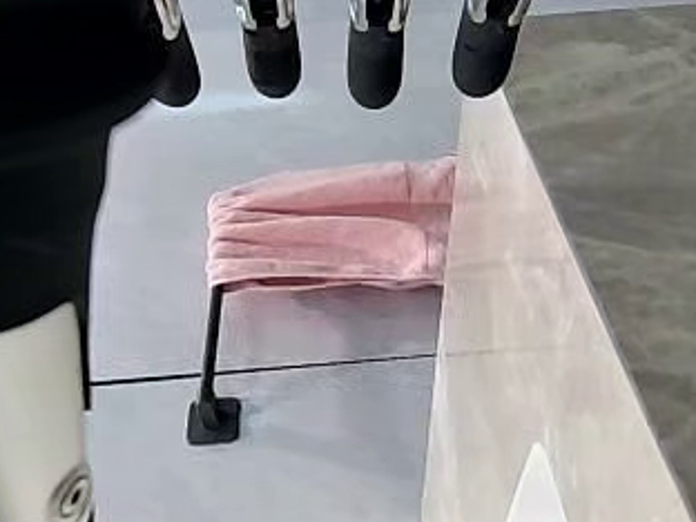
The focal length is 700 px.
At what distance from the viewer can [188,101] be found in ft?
0.456

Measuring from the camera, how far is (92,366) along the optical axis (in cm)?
90.2

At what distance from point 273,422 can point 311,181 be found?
0.364 m

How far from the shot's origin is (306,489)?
746 mm

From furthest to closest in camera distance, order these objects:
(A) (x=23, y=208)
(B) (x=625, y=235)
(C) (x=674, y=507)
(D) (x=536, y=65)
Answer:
(D) (x=536, y=65) → (B) (x=625, y=235) → (C) (x=674, y=507) → (A) (x=23, y=208)

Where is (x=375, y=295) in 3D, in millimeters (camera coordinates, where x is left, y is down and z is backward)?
(-36, 45, -907)

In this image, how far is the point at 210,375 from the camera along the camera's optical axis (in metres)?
0.849

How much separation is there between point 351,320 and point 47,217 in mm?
821

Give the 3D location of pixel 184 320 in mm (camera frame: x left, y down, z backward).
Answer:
(227, 82, -968)

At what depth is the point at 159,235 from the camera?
111.0cm

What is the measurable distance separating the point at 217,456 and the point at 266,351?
16.9cm

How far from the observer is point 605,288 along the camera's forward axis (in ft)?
0.615

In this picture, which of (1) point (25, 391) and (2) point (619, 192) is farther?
(2) point (619, 192)

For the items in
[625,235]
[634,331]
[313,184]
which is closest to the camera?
[634,331]

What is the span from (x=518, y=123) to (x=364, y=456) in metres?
0.591

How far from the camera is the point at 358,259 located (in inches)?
37.18

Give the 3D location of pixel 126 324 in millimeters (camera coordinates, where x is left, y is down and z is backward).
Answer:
(307, 88, -962)

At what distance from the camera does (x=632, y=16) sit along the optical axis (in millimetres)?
310

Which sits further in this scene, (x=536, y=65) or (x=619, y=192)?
(x=536, y=65)

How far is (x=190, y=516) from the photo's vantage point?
0.724 metres

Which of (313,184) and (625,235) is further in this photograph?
(313,184)

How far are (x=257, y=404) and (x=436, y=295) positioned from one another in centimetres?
26.8

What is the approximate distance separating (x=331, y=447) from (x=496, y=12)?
0.701 meters
